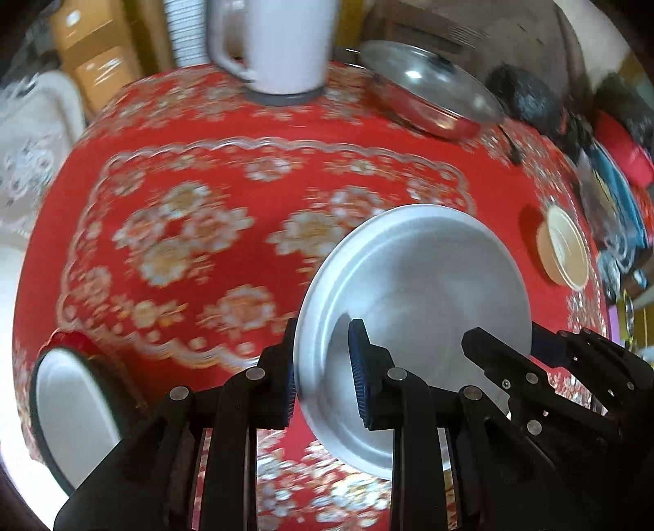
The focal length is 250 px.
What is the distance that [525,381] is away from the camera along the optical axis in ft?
0.25

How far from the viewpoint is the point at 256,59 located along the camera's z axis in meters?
0.25

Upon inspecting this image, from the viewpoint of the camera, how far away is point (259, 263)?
0.24 m

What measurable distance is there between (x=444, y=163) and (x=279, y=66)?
279 mm

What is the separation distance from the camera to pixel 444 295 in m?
0.14

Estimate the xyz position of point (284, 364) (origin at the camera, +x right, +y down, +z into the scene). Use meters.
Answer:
(-0.014, 0.034, 0.084)

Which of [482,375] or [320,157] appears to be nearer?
[482,375]

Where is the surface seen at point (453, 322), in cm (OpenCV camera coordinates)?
(7.9, 3.4, 13.8)

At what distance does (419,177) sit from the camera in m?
0.31

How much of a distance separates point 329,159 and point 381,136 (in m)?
0.10

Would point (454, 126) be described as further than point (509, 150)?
No

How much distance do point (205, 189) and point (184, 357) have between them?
0.610 ft

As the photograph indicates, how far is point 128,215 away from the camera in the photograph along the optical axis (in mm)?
238

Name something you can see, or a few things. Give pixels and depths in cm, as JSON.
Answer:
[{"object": "silver metal plate", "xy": [417, 278], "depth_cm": 13.5}, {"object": "red patterned tablecloth", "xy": [196, 172], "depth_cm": 26.9}]

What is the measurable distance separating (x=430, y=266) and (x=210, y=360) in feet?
0.65

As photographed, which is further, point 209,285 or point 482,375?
point 209,285

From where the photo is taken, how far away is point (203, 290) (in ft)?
0.73

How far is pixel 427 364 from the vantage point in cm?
13.6
